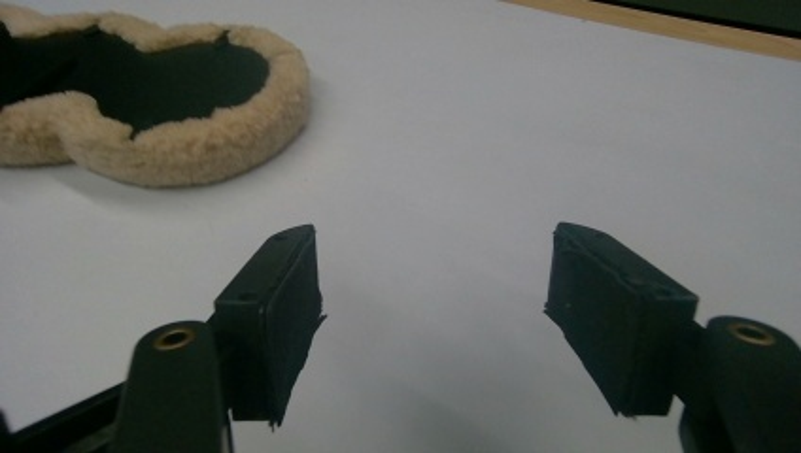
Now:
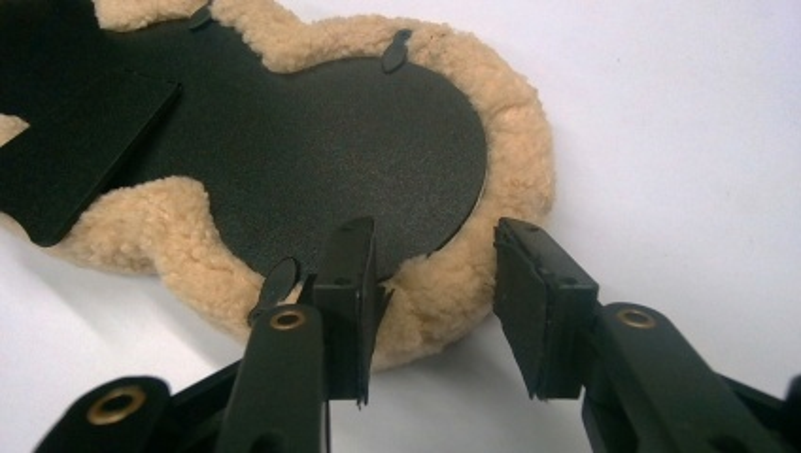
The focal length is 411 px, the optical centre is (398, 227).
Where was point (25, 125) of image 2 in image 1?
out of view
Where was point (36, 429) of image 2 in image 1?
out of view
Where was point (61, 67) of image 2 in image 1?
out of view
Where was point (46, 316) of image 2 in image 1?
out of view
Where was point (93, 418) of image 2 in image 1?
on the gripper
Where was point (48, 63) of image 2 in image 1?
out of view
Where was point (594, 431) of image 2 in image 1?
on the gripper
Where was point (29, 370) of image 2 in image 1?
out of view
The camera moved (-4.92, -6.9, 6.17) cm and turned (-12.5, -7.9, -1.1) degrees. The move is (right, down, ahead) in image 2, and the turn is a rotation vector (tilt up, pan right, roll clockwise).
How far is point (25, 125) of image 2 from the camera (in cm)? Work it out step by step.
Same point in image 1: out of view, so can't triangulate
Estimated depth: about 16.6 cm
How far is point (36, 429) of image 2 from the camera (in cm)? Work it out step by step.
Same point in image 1: out of view, so can't triangulate
Estimated depth: about 12.2 cm
